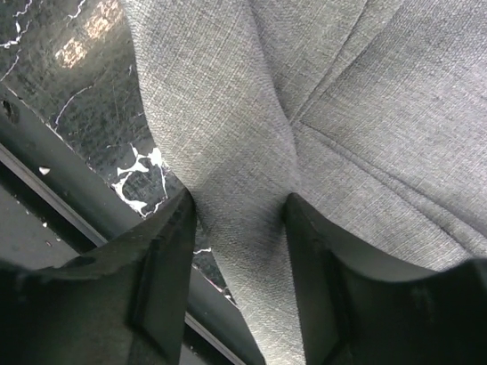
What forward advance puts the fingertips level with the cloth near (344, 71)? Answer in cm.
3.6 centimeters from the fingertips.
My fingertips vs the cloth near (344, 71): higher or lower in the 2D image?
In the 2D image, the fingertips appear lower than the cloth near (344, 71).
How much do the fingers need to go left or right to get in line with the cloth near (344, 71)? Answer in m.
Around 0.044 meters right.
